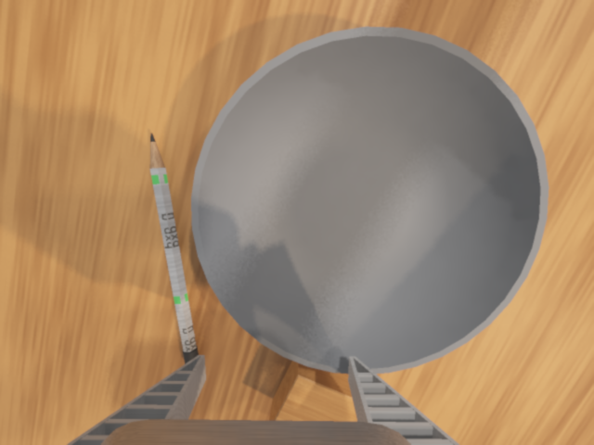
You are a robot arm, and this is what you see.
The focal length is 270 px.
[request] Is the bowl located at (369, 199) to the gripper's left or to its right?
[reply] Right
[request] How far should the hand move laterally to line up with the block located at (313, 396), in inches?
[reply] Right: 0.7 inches
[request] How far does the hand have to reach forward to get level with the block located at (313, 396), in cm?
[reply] 1.3 centimeters
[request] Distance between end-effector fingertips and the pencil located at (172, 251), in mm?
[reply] 81 millimeters
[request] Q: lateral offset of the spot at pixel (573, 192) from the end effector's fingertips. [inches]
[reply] Right: 5.9 inches
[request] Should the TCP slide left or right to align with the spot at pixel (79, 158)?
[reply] Left
